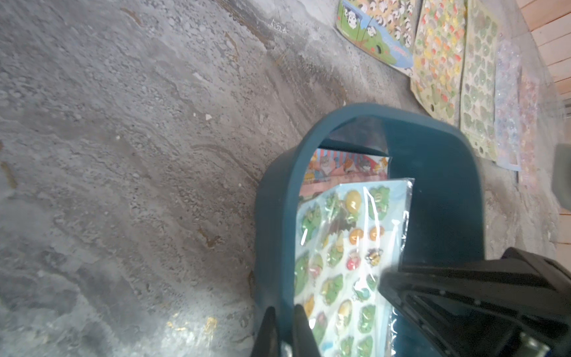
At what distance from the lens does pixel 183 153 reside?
0.123m

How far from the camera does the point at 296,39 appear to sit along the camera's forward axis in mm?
163

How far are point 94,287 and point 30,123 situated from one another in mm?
73

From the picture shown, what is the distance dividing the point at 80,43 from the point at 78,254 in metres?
0.091

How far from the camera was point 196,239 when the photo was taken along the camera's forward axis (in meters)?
0.124

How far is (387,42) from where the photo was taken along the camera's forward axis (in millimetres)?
210

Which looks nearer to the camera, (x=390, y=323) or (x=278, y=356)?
(x=278, y=356)

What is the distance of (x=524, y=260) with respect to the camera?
0.408 ft

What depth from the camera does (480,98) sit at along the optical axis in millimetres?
305

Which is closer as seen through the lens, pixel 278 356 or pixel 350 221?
pixel 278 356

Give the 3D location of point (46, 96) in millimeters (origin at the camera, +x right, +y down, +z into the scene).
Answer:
(-104, -33, 98)

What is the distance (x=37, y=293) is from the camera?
9.2cm

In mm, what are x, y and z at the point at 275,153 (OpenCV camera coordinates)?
(-7, -15, 151)

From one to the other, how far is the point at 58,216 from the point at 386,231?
0.183 m

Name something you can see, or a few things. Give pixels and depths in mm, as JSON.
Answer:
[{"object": "grey marble bench", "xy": [111, 159], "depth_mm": 107}]

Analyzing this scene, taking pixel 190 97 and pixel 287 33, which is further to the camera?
pixel 287 33

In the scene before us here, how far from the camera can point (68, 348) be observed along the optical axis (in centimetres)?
9.5
